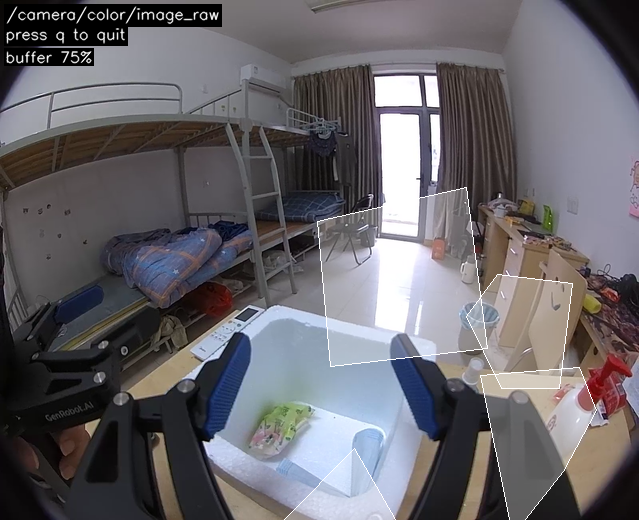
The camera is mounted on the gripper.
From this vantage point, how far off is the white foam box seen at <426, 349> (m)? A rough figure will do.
0.2m

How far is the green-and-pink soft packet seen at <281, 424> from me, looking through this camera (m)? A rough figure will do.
0.2m

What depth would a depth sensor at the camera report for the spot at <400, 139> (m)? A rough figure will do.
3.0m

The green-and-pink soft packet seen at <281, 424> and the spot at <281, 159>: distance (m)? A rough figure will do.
3.8m

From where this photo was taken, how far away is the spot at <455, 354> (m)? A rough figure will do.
1.3m

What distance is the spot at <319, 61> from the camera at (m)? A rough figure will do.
2.8m

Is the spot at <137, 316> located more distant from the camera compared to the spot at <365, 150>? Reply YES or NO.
NO

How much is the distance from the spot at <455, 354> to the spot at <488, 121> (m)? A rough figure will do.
3.0m

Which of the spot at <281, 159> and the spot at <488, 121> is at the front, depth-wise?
the spot at <488, 121>

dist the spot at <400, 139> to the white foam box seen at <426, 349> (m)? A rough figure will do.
3.6m

